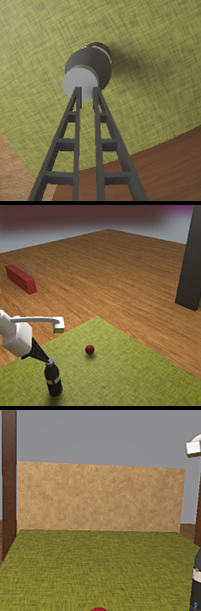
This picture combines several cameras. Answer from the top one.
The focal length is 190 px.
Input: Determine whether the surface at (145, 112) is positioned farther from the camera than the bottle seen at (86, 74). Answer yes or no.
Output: yes
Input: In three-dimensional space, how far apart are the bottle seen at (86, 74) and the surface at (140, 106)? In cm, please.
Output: The bottle seen at (86, 74) and the surface at (140, 106) sit about 20.0 cm from each other.
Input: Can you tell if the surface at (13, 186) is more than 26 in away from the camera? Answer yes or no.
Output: yes
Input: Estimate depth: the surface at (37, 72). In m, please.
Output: The surface at (37, 72) lies at roughly 0.321 m from the camera.
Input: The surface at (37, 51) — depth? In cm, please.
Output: The surface at (37, 51) has a depth from the camera of 30.7 cm.
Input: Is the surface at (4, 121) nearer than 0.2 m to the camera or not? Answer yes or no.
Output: no
